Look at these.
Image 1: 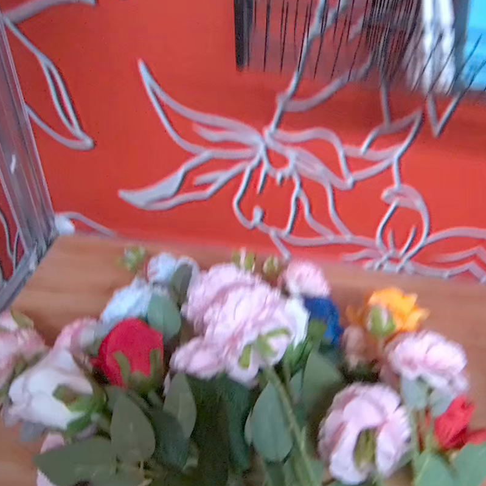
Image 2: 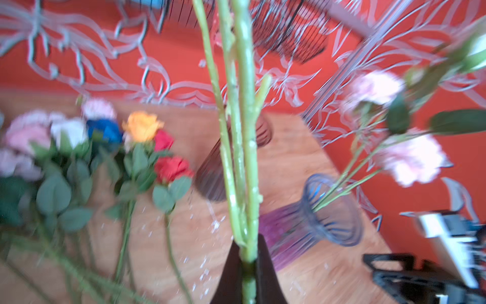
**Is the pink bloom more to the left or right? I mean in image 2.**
right

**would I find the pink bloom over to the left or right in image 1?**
right

